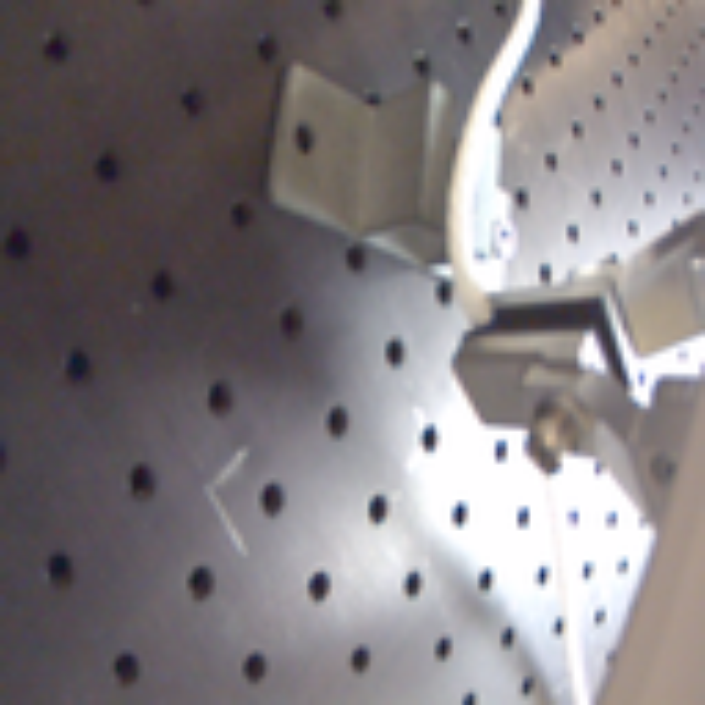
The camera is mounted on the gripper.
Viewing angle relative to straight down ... 35 degrees
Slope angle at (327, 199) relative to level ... 0 degrees
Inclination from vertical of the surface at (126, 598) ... 90 degrees
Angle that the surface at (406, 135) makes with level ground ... 89 degrees
